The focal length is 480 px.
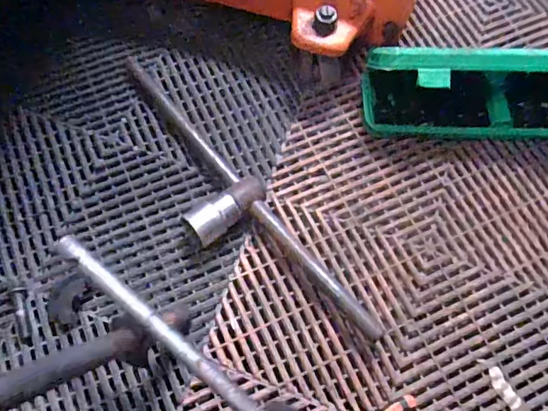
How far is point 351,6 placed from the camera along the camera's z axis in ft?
1.905

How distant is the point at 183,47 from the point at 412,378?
50.1 cm

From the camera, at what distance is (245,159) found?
599 millimetres

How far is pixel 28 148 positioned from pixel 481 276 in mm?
562

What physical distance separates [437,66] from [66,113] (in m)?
0.451

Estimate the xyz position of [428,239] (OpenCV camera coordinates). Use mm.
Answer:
(179, 39, 569)

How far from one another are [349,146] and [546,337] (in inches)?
12.09

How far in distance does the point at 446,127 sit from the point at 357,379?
0.328 metres

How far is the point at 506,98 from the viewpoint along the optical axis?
0.630 m

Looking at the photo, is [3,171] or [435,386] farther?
[3,171]

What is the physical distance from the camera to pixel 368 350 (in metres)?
0.518

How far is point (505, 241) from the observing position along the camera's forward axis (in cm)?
57.6

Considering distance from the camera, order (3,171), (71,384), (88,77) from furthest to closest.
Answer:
(88,77) > (3,171) > (71,384)

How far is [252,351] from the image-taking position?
0.509 meters

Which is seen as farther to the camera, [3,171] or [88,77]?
[88,77]

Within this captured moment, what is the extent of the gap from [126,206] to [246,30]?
11.83 inches

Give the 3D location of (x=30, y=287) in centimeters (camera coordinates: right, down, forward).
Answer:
(-26.8, 9.0, 51.7)

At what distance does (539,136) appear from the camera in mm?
632

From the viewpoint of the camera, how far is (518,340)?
0.538 m

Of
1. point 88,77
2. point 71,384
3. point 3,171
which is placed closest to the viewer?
point 71,384

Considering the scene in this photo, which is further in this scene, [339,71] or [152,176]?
[339,71]

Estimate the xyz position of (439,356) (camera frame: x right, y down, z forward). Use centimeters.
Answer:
(17.5, 16.0, 52.2)

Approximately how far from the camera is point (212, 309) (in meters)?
0.526
